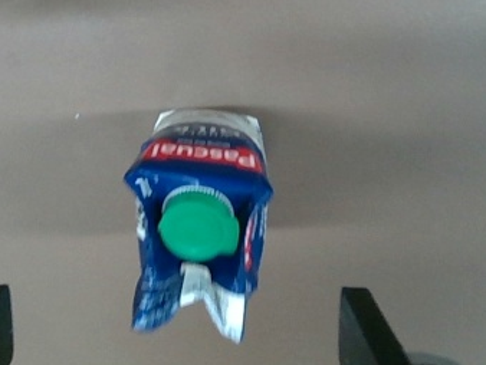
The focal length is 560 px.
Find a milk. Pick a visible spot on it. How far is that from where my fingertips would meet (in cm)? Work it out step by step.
Where the fingertips would meet: at (175, 320), depth ≈ 16.4 cm
Milk: at (199, 219), depth ≈ 24.2 cm
Ahead = object depth - fingertip depth = 24.2 - 16.4 = 7.8 cm
Right of the fingertips ≈ 0.6 cm
Down from the fingertips ≈ -1.5 cm
Total distance = sqrt(ahead^2 + right^2 + down^2) = sqrt(7.8^2 + 0.6^2 + (-1.5)^2) = 8.0 cm
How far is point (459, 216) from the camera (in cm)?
44.3
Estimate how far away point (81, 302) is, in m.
0.456
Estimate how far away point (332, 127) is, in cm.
43.1
